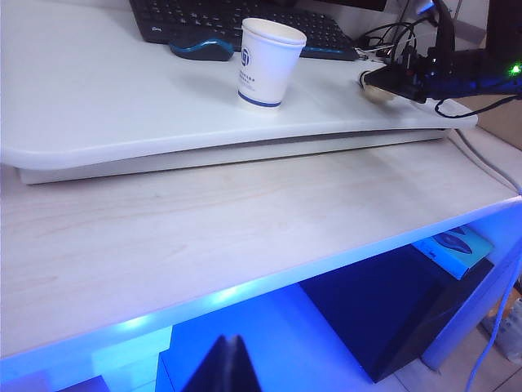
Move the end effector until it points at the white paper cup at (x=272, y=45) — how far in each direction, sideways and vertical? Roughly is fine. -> 1 cm to the right and 3 cm up, roughly.
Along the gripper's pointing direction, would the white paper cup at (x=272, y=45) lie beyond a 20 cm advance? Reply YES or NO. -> YES
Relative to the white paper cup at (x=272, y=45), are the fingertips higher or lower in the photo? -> The fingertips are lower in the photo.
